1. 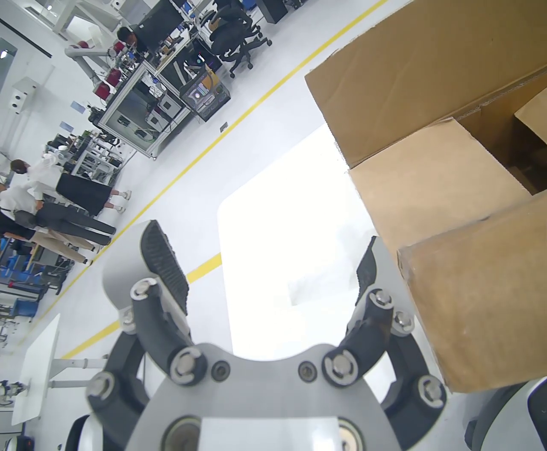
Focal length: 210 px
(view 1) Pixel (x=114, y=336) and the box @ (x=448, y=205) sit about 8.4 ft from each other.
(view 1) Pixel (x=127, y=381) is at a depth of 0.2 ft.
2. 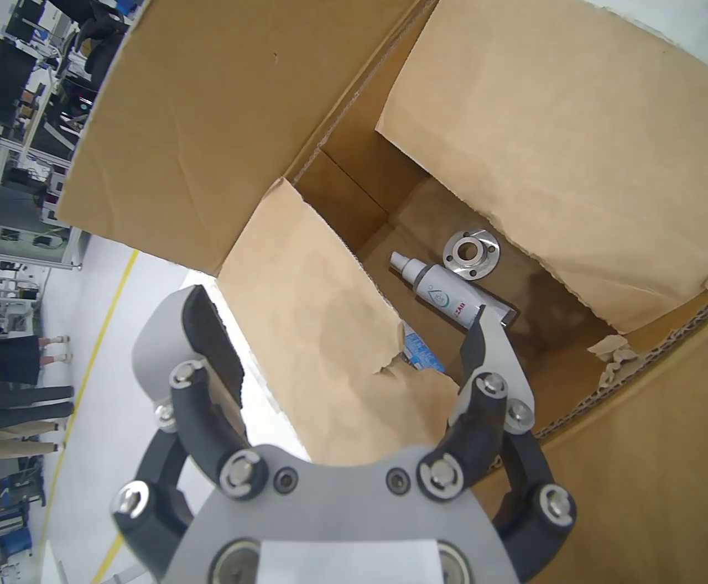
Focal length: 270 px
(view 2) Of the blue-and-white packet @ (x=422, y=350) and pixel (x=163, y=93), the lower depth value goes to pixel (x=163, y=93).
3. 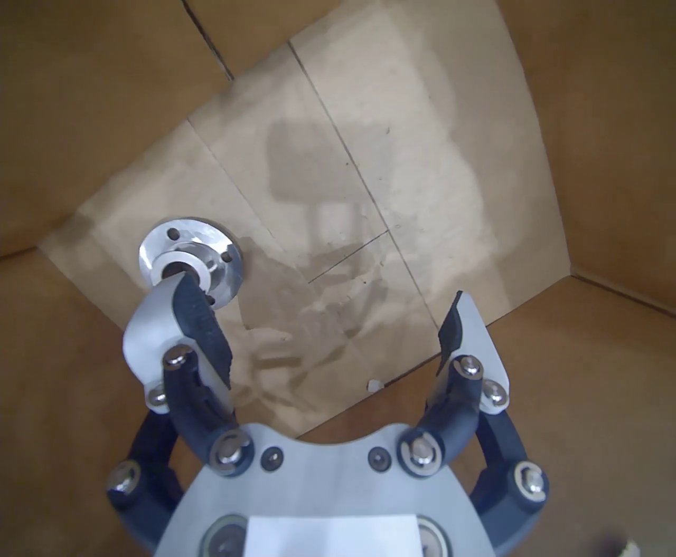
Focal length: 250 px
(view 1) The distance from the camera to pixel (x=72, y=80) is 13.9 ft.
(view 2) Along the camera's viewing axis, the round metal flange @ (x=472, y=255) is 0.9 ft out.
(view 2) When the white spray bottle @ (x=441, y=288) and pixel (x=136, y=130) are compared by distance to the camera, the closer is pixel (x=136, y=130).
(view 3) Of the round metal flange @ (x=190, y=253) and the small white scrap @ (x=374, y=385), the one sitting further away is the small white scrap.
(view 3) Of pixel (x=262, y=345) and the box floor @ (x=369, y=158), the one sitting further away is pixel (x=262, y=345).
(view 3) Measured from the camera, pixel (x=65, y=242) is 0.4 ft away.
